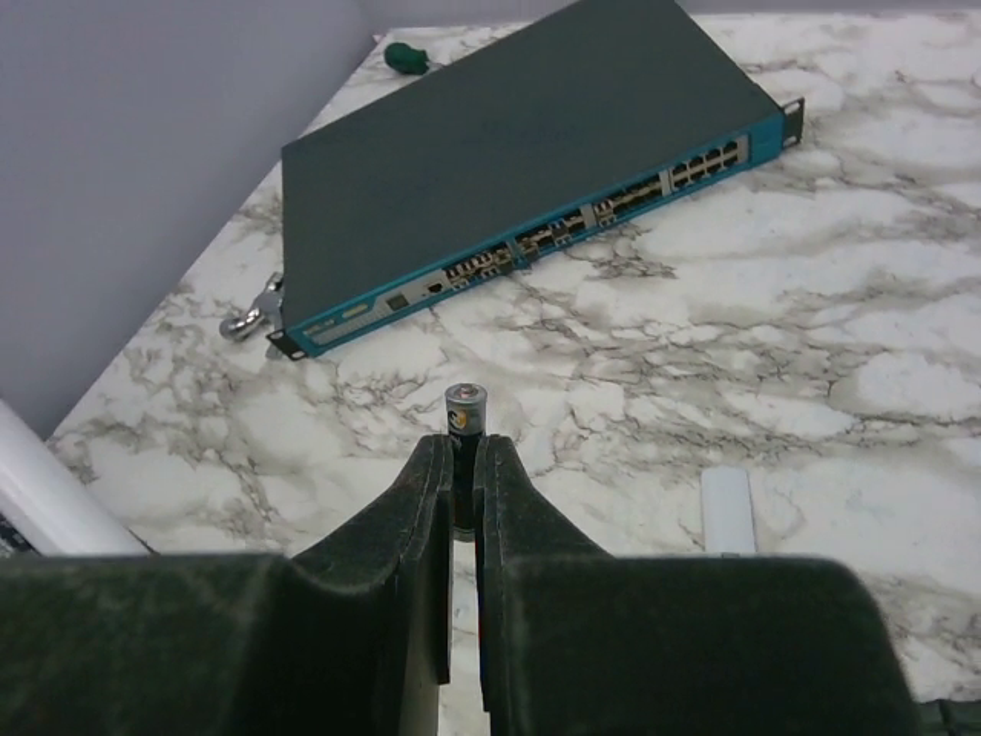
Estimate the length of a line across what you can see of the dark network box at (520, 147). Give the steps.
True span ≈ 43.8 cm
Endpoints: (284, 252), (727, 57)
Span in the image = √((727 − 284)² + (252 − 57)²) = 484 px
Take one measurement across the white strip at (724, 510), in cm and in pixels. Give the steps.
True span ≈ 2.8 cm
Endpoints: (702, 512), (751, 509)
Span in the image = √((751 − 702)² + (512 − 509)²) = 49 px
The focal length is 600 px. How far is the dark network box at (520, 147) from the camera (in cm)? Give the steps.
Distance = focal length × true span ÷ span in the image = 600 × 43.8 ÷ 484 = 54.3 cm
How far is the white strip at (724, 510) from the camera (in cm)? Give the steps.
Distance = focal length × true span ÷ span in the image = 600 × 2.8 ÷ 49 = 34.3 cm
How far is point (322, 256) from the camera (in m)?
0.560
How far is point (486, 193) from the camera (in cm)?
52.7
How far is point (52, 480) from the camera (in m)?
0.201
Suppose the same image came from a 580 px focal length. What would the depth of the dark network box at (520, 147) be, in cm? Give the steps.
Distance = focal length × true span ÷ span in the image = 580 × 43.8 ÷ 484 = 52.5 cm
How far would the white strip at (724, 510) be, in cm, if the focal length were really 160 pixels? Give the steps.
Distance = focal length × true span ÷ span in the image = 160 × 2.8 ÷ 49 = 9.1 cm
